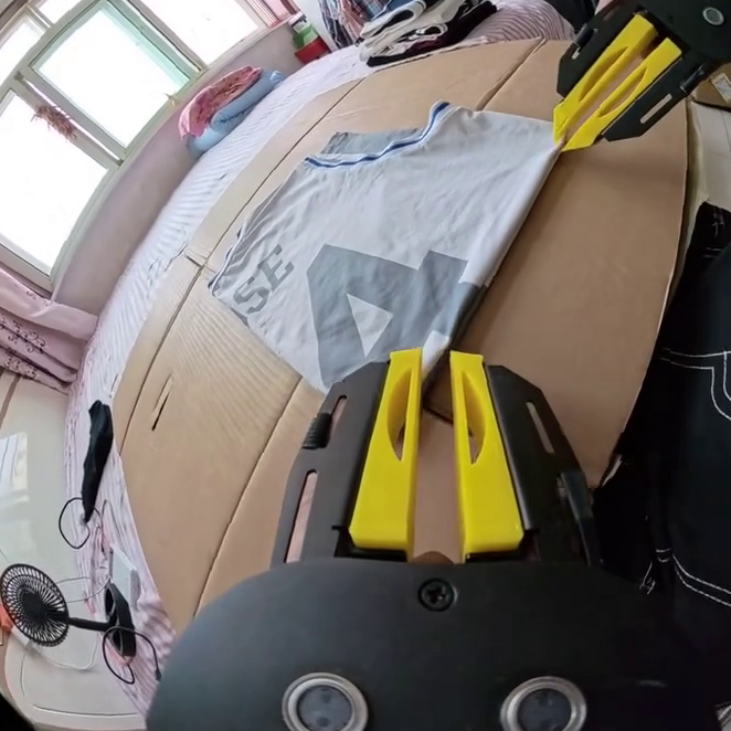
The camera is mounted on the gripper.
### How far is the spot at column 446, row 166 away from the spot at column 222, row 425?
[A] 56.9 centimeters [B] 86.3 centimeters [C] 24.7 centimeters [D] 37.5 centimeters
[A] 56.9 centimeters

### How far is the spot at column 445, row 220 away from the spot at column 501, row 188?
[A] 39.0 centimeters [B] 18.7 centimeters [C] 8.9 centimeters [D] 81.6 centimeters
[C] 8.9 centimeters

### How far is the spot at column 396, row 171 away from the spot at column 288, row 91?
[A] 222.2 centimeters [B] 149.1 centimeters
[A] 222.2 centimeters

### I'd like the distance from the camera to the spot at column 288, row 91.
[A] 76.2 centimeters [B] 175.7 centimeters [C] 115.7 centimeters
[B] 175.7 centimeters

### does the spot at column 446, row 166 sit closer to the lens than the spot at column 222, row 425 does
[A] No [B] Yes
[B] Yes

